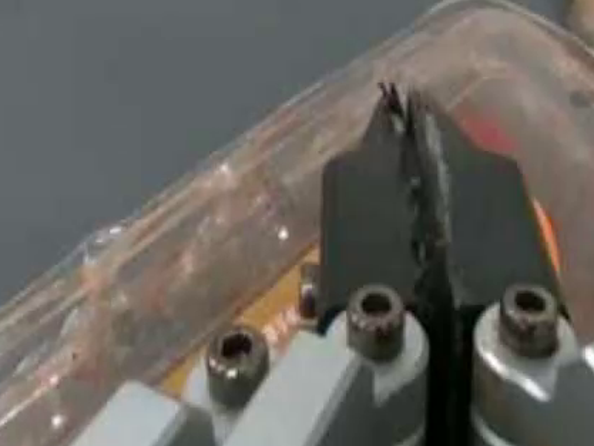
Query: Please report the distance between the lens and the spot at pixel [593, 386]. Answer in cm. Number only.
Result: 7.6
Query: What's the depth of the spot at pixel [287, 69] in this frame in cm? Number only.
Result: 21.1
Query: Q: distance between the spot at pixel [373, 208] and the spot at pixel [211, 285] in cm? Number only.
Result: 6.9
